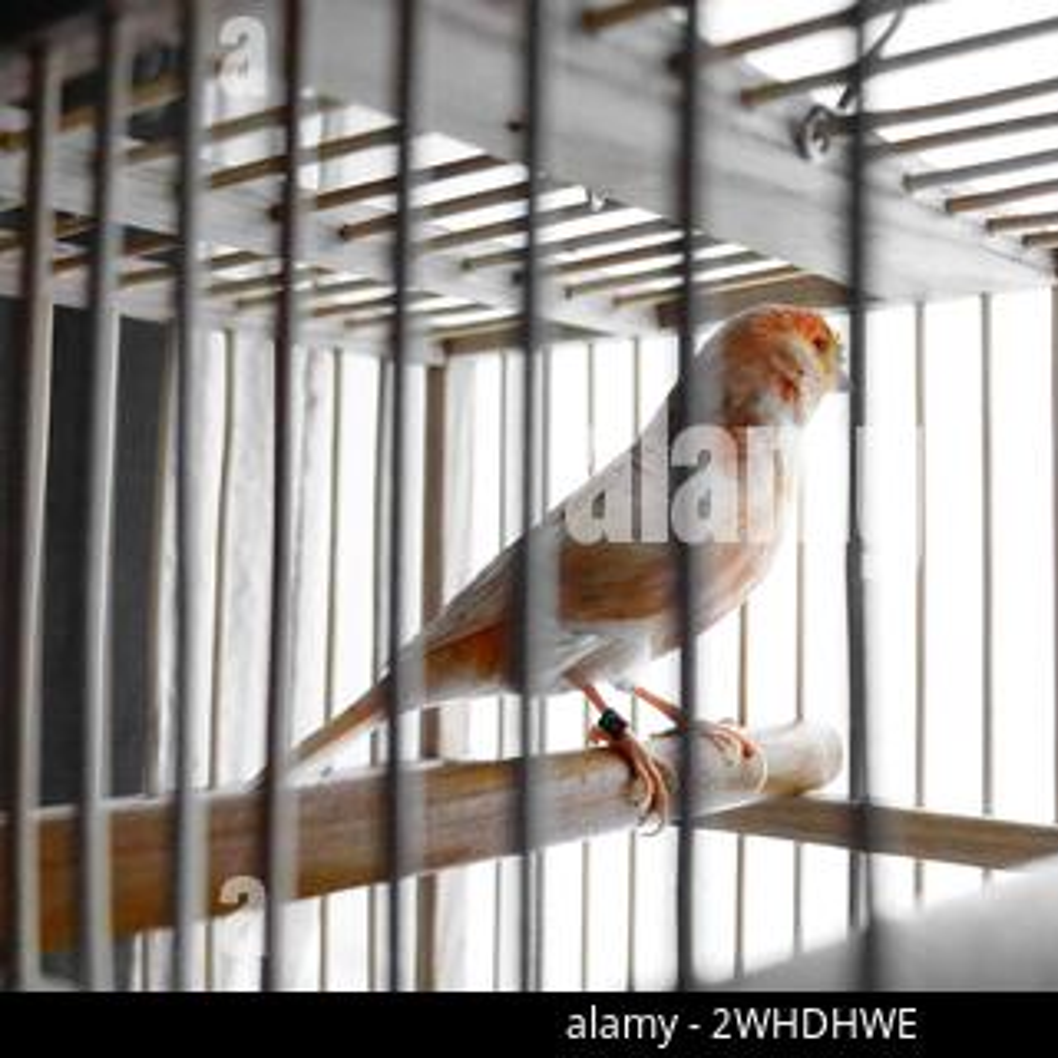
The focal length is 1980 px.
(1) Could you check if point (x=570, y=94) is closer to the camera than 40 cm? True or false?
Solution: true
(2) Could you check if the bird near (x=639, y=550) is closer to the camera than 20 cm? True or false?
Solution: false
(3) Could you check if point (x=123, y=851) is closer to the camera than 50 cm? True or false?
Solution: true
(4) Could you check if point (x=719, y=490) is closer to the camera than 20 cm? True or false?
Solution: false
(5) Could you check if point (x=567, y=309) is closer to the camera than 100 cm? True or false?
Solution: true
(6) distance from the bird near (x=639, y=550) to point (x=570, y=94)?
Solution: ~10.4 cm
